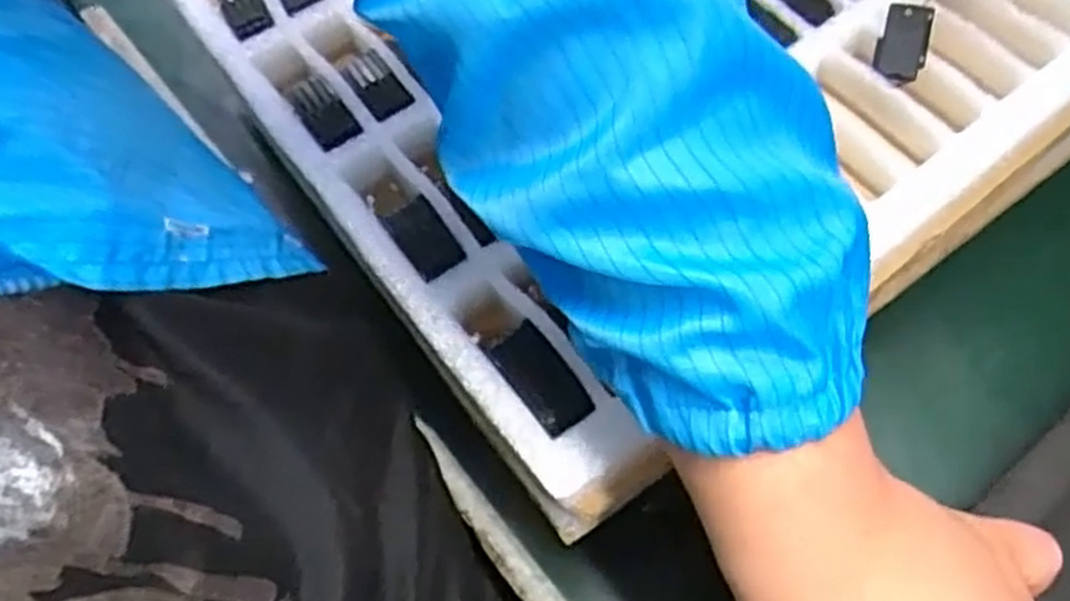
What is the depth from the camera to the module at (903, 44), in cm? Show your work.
Edge pixels: (912, 3), (895, 84)
Real span across the view ≈ 3.5 cm
Span in the image = sqrt((912 - 895)^2 + (84 - 3)^2) = 83 px
Focal length ≈ 860 px
Depth = focal length * real span / span in the image = 860 * 3.5 / 83 = 36.3 cm
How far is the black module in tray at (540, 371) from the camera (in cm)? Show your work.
Edge pixels: (508, 334), (577, 424)
Real span across the view ≈ 3.9 cm
Span in the image = sqrt((577 - 508)^2 + (424 - 334)^2) = 113 px
Depth = focal length * real span / span in the image = 860 * 3.9 / 113 = 29.7 cm
